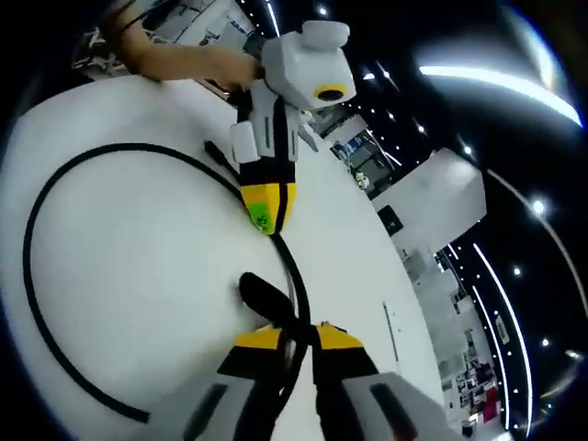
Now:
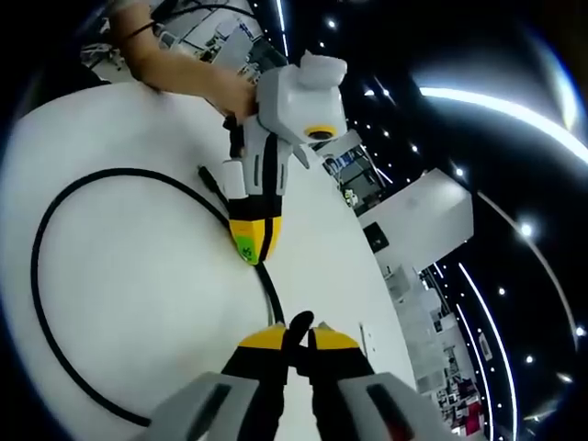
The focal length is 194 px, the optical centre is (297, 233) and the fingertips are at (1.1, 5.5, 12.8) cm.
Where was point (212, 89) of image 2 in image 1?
[215, 66]
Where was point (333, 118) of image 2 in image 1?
[342, 76]
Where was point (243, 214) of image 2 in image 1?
[256, 179]
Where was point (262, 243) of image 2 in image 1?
[277, 211]
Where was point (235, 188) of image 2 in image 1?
[246, 150]
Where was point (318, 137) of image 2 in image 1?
[328, 97]
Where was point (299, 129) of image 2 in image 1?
[307, 89]
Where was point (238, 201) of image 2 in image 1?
[250, 165]
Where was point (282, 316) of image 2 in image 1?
[305, 293]
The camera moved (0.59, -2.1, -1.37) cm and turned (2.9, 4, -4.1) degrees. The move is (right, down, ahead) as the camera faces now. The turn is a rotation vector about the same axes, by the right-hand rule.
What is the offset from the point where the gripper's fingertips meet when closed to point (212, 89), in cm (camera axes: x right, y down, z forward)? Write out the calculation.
In image 1: (215, 66)
Lens distortion: too large to triangulate
Depth by eye ~ 14.4 cm
Right of the camera ~ -8.7 cm
Down from the camera ~ -14.9 cm
From the fingertips = (right, down, depth) - fingertips = (-8.7, -14.9, 14.4) - (1.1, 5.5, 12.8) = (-9.8, -20.4, 1.6) cm
Would closing now pinch that exact spot? no
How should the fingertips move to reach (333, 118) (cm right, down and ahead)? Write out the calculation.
In image 1: (342, 76)
Lens distortion: too large to triangulate
Depth by eye ~ 13.3 cm
Right of the camera ~ 2.9 cm
Down from the camera ~ -9.1 cm
From the fingertips = (right, down, depth) - fingertips = (2.9, -9.1, 13.3) - (1.1, 5.5, 12.8) = (1.8, -14.6, 0.5) cm
Would closing now pinch that exact spot? no
